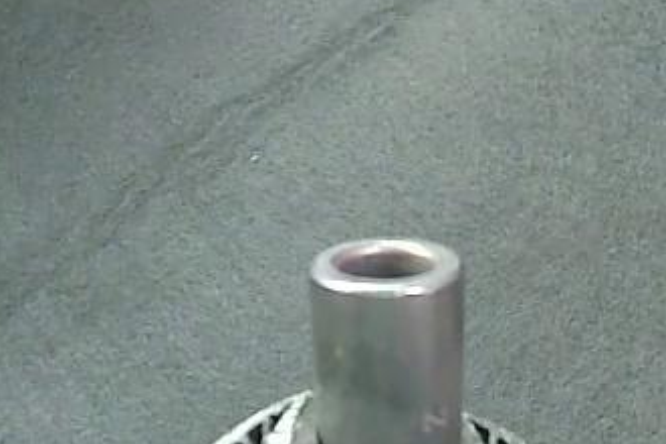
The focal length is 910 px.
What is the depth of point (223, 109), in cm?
29.1
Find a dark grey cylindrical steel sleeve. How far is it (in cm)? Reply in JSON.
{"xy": [384, 293], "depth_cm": 11.1}
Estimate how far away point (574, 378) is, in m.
0.241
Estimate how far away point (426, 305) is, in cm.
11.2
